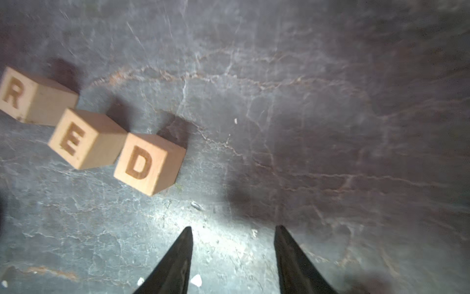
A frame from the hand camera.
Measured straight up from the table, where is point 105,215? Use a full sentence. Point 105,215 is 0.0 cm above the table.
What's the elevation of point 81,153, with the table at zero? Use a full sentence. Point 81,153 is 2.8 cm above the table.
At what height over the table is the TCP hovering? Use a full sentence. The tool tip's height over the table is 3.2 cm.
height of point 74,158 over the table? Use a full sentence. Point 74,158 is 2.8 cm above the table.
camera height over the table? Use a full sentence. The lens's height over the table is 12.6 cm.
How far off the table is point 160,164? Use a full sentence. Relative to the table, the height of point 160,164 is 2.9 cm.
